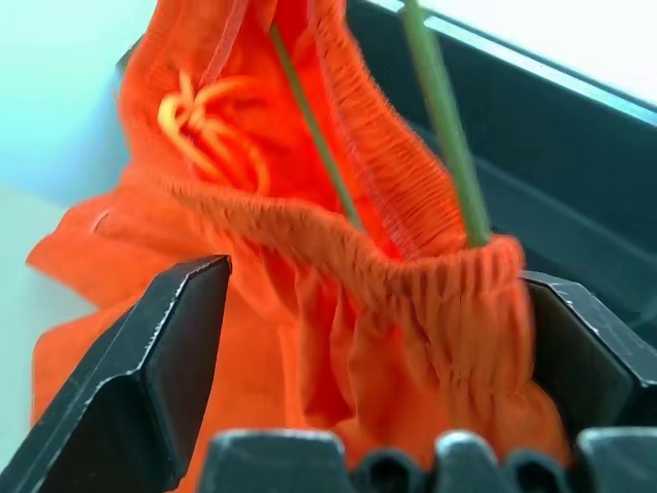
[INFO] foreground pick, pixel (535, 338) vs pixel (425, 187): pixel (535, 338)
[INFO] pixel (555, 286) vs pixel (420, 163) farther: pixel (420, 163)
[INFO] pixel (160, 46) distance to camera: 13.2 centimeters
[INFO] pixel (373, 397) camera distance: 9.3 centimeters
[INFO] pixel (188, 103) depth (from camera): 13.3 centimeters
